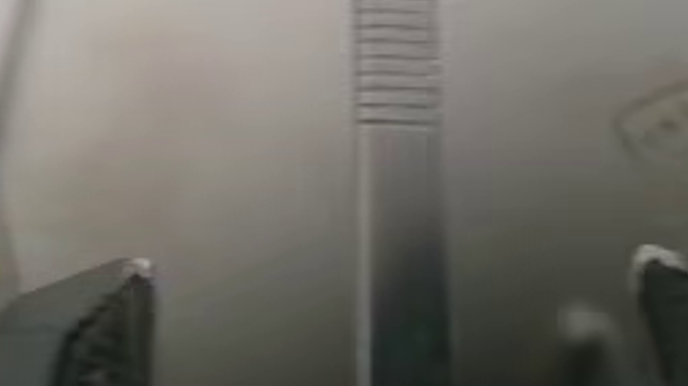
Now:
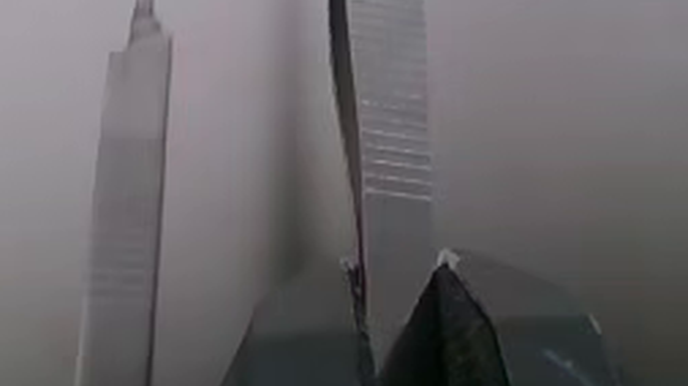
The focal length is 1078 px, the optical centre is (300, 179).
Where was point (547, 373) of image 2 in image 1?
on the gripper
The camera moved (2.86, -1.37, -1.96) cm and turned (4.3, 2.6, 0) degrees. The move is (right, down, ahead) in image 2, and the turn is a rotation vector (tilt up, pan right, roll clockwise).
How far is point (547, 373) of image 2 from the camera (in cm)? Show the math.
In image 1: it moves with the camera, so can't triangulate
Depth ≈ 7.3 cm
